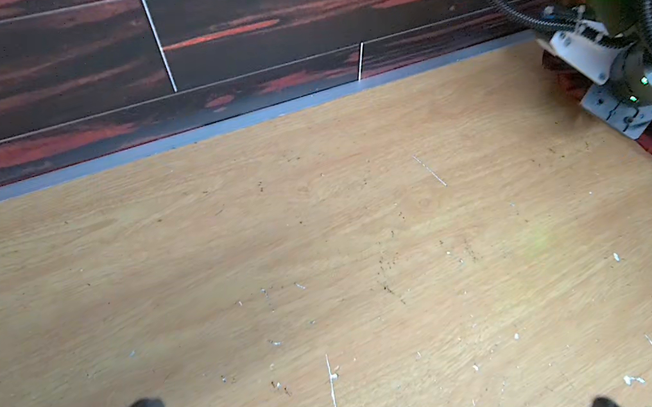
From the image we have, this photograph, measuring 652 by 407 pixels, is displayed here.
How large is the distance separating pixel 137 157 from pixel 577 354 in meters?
0.468

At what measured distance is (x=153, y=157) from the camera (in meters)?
0.485

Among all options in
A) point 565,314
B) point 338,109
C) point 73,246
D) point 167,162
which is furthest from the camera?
point 338,109

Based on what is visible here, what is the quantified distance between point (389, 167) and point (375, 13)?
175 mm

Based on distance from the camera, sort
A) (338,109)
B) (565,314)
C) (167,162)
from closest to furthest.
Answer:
(565,314), (167,162), (338,109)

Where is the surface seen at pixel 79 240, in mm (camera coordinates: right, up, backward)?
(-232, -31, -429)

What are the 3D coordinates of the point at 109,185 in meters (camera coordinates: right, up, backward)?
(-0.223, 0.020, -0.465)

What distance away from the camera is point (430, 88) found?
1.809 ft

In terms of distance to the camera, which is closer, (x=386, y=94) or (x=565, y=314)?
(x=565, y=314)

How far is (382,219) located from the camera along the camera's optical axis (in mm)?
437

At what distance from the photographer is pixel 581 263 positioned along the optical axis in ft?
1.335

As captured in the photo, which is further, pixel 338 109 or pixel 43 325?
pixel 338 109

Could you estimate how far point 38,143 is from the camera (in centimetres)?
43.9

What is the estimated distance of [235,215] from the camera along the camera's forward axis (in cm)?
44.2

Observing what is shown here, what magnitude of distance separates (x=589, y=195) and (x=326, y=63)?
1.086 ft

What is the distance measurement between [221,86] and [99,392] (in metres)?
0.291

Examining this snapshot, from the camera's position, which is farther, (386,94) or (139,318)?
(386,94)

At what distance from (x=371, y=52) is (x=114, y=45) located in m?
0.290

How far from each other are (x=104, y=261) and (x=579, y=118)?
0.555 m

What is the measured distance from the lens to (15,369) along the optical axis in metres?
0.364

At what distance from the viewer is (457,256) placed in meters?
0.413

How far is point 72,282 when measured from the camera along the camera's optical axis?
1.326 ft

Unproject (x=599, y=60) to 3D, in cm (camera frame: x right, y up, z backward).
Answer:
(27.5, 13.5, -40.4)
